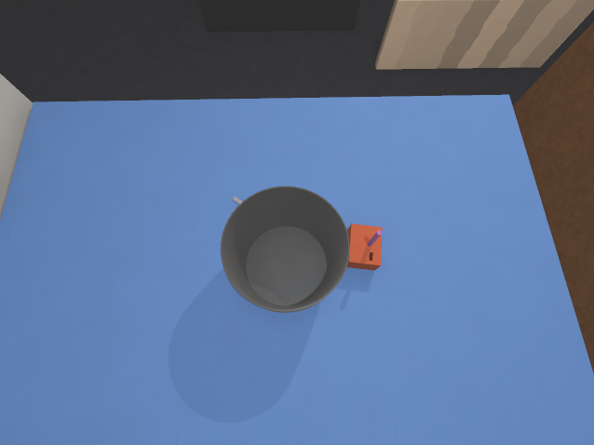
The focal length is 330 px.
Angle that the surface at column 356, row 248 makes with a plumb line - 90°
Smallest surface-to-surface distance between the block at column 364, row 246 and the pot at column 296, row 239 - 2.1cm
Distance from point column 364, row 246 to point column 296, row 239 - 11.5cm
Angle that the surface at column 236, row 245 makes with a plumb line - 8°
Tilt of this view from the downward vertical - 19°
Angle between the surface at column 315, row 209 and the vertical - 4°
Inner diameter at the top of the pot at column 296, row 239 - 16.5cm
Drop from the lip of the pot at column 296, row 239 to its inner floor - 12.5cm
